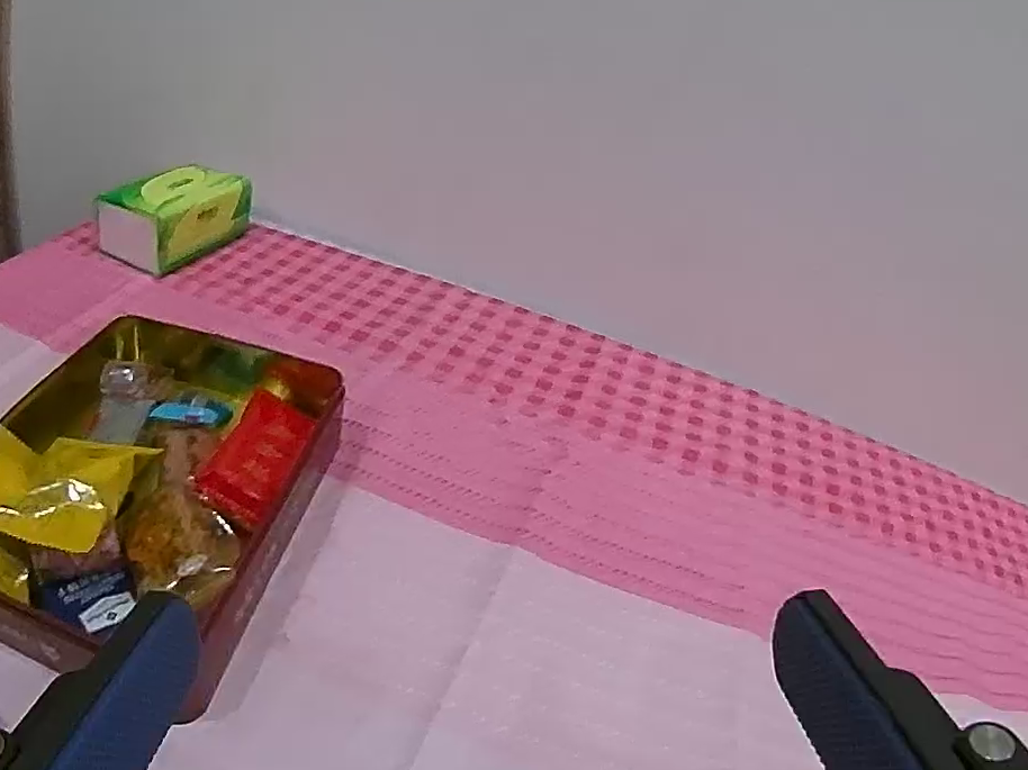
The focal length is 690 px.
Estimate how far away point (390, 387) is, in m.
0.51
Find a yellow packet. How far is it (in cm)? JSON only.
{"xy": [74, 488], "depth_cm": 28.8}
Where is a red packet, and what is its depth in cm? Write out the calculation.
Position in the image: (250, 468)
Endpoints: (226, 437), (288, 481)
Span in pixels = √((288 − 226)² + (481 − 437)²) = 76 px
True span ≈ 4.5 cm
Depth = focal length × true span / span in pixels = 690 × 4.5 / 76 = 40.9 cm
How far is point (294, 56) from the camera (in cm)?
60.9
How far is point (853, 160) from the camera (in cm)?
49.0
